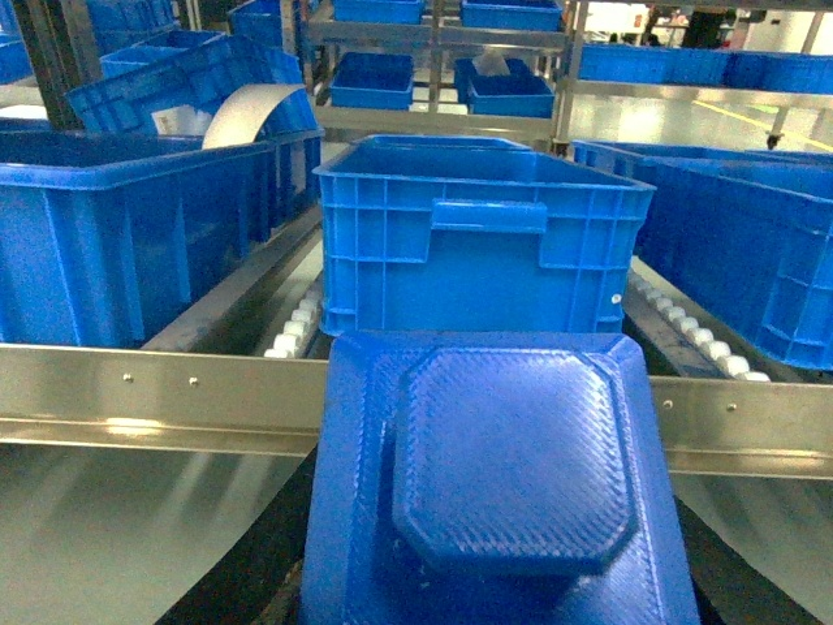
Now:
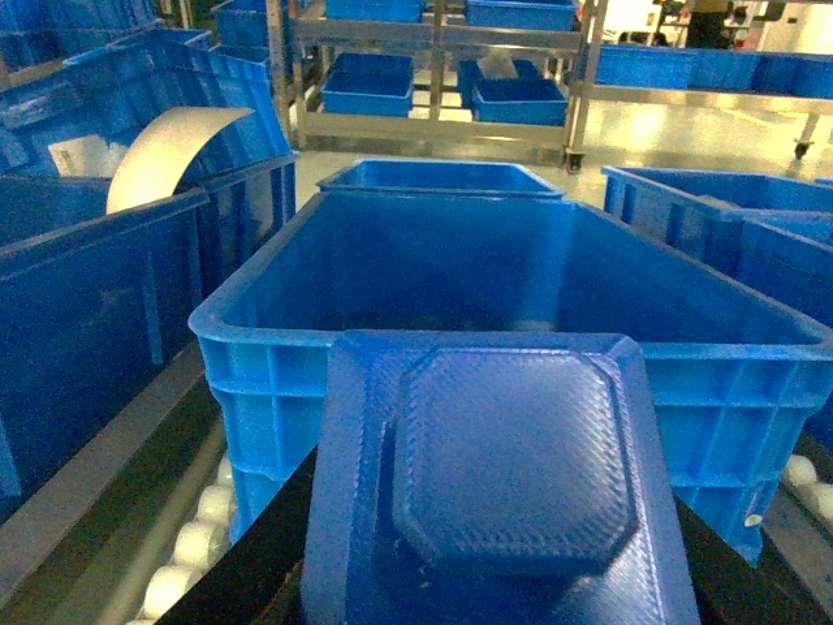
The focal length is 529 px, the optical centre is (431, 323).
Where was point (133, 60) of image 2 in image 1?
[218, 50]
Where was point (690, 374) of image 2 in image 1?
[567, 197]
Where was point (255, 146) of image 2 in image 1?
[295, 119]
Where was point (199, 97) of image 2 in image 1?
[261, 78]
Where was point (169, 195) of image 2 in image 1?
[251, 142]
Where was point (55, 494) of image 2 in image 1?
[212, 299]
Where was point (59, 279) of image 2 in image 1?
[205, 178]
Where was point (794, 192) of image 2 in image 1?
[721, 154]
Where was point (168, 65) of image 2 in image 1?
[242, 54]
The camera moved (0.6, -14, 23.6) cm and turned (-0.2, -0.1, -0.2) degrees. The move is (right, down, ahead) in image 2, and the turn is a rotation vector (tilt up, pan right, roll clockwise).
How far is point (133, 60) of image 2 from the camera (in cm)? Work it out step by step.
Match in image 1: (218, 50)
Lens distortion: small
With the camera's turn undone = (218, 50) rotated by (0.2, 0.1, 0.2) degrees = (220, 47)
Disparity in x = 220 − 133 = 87 px
Pixels from centre = 220 − 431 = -211 px
Depth = (focal length × move right − pixels from centre × move ahead) ÷ disparity = (529 × 0.6 − (-211) × 23.6) ÷ 87 = (317.4 − (-4979.6)) ÷ 87 = 5297 ÷ 87 = 60.9 cm
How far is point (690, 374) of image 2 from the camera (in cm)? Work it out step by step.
Match in image 1: (567, 197)
Lens distortion: small
With the camera's turn undone = (567, 197) rotated by (0.2, 0.1, 0.2) degrees = (569, 195)
Disparity in y = 195 − 374 = -179 px
Pixels from centre = 195 − 323 = -128 px
Depth = (focal length × move down − pixels from centre × move ahead) ÷ disparity = (529 × (-14) − (-128) × 23.6) ÷ (-179) = (-7406 − (-3020.8)) ÷ (-179) = -4385.2 ÷ (-179) = 24.5 cm
